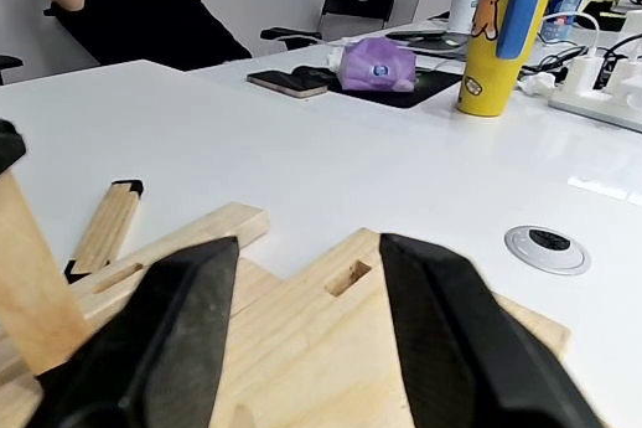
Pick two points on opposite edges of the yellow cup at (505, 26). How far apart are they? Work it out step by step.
Actual span ≈ 8.1 cm
Opposite edges: (475, 17), (534, 35)
Apparent span = sqrt((534 - 475)^2 + (35 - 17)^2) = 62 px
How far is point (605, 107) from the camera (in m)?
0.53
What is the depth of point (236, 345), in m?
0.18
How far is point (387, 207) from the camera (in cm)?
33.0
